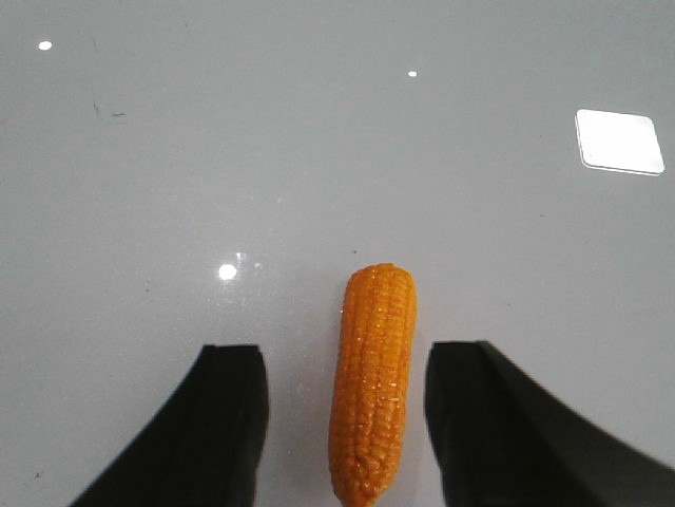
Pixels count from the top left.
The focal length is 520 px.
Find the distance between the point at x=110, y=249 and the camera.
A: 70.2 cm B: 36.0 cm
-> B
Please report the distance between the lens and the point at x=338, y=228.
A: 10.2 cm B: 37.8 cm C: 19.6 cm D: 72.8 cm
-> B
In this photo, does the point at x=71, y=77 lie less than 90 cm from the point the shot was taken from?
A: No B: Yes
-> B
How far away does the point at x=574, y=164 sit from the point where this was shot?
A: 25.5 cm B: 15.4 cm C: 9.3 cm D: 42.3 cm
-> D
How far does the camera sit from the point at x=210, y=293?
A: 49.6 cm B: 71.4 cm C: 102.9 cm D: 34.4 cm
-> D
Of the two, the point at x=138, y=319 and the point at x=261, y=191, which is closest to the camera?
A: the point at x=138, y=319 B: the point at x=261, y=191
-> A
Now find how far the point at x=71, y=77 is from the point at x=210, y=293.
A: 17.7 cm B: 26.1 cm
-> B
